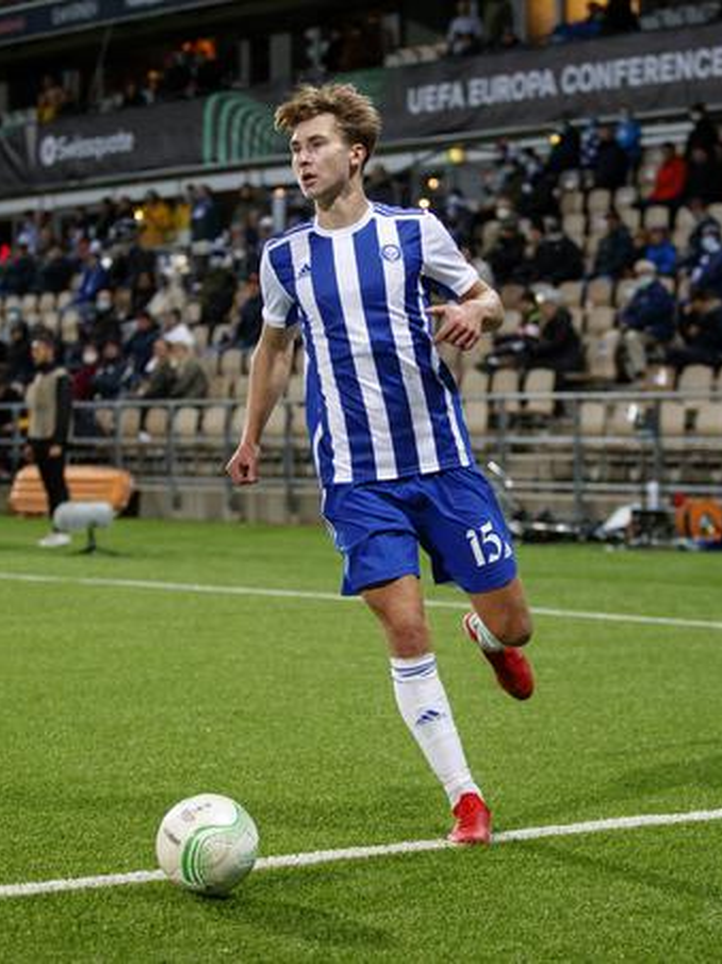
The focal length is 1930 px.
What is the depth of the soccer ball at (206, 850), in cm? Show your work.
Edge pixels: (154, 842), (259, 842)
Real size ≈ 28.1 cm
Apparent size = 259 − 154 = 105 px
Distance = focal length × real size ÷ apparent size = 1930 × 28.1 ÷ 105 = 516.5 cm
